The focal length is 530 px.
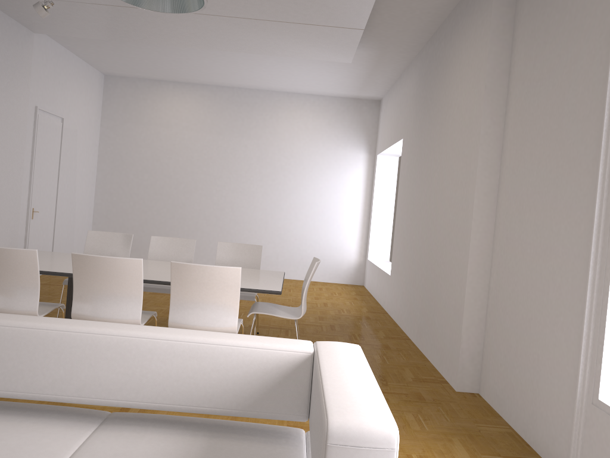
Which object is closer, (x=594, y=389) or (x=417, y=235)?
(x=594, y=389)

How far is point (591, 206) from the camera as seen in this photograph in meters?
2.87

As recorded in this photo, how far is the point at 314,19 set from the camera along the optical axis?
5516 millimetres

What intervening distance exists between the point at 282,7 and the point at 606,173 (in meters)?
3.61

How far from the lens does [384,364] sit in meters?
4.85

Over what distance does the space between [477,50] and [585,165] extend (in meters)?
1.88

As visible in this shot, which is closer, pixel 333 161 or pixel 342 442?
pixel 342 442

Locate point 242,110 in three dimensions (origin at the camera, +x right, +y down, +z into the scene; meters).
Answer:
(-1.18, -2.02, 9.91)

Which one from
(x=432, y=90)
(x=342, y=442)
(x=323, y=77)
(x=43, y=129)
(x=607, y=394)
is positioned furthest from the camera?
(x=323, y=77)

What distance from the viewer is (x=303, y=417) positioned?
6.14 feet

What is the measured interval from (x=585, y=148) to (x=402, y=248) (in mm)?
3923

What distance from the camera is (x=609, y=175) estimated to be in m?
2.72

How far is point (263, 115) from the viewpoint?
991 cm

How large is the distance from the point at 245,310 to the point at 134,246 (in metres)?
4.08

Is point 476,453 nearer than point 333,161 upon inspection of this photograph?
Yes

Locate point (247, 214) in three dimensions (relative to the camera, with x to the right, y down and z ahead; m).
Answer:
(-1.08, -0.07, 9.94)

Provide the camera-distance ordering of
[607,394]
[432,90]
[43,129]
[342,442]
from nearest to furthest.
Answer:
[342,442], [607,394], [432,90], [43,129]

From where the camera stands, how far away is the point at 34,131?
7.43 metres

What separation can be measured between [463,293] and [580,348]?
1.50 meters

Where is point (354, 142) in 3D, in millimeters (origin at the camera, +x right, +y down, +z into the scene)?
(926, -1424, 9950)

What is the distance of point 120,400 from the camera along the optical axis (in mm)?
1859

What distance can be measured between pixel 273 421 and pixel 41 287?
16.4ft

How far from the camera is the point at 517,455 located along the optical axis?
3.16 metres
